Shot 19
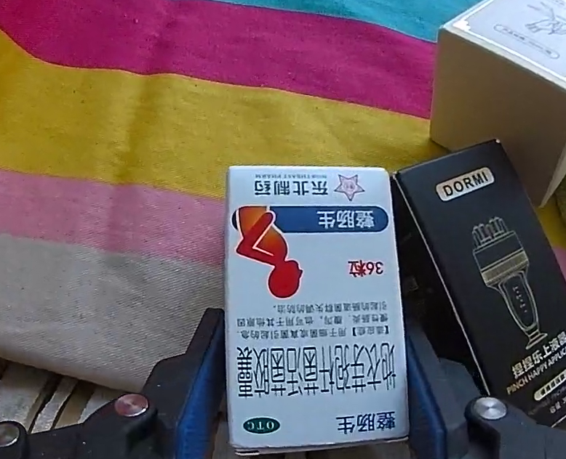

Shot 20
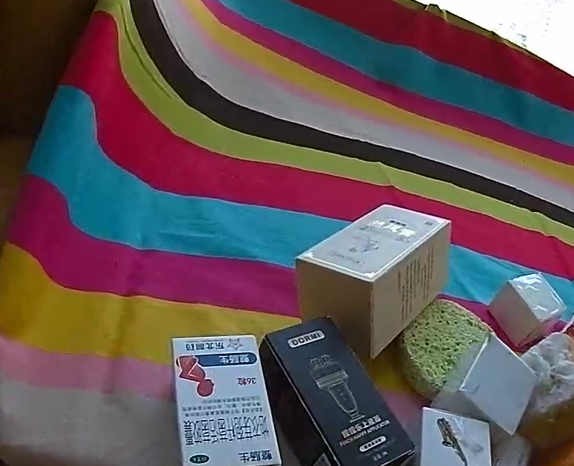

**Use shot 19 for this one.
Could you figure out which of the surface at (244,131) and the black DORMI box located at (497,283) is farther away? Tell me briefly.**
That would be the surface at (244,131).

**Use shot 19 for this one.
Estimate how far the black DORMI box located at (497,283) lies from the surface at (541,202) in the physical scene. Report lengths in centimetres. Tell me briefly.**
Roughly 4.7 cm in a straight line.

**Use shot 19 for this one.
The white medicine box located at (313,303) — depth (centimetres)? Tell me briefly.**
9.6 cm or so.

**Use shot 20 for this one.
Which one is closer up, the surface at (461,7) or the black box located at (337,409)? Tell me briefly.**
That's the black box located at (337,409).

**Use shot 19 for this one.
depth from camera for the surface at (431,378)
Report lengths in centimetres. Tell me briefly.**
Its depth is about 8.7 cm.

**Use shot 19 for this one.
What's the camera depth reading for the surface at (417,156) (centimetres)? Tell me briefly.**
The depth is 15.7 cm.

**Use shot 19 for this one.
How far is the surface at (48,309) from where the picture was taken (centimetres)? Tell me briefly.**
About 12.6 cm from the camera.

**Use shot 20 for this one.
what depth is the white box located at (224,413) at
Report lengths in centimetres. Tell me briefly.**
I'd estimate 17.4 cm.

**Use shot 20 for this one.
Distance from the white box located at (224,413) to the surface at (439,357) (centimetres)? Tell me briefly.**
Approximately 14.2 cm.

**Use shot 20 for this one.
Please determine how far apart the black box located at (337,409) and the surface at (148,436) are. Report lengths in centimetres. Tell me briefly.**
9.3 cm or so.

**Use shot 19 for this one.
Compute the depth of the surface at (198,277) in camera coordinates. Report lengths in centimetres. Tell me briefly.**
The surface at (198,277) sits about 13.4 cm away.

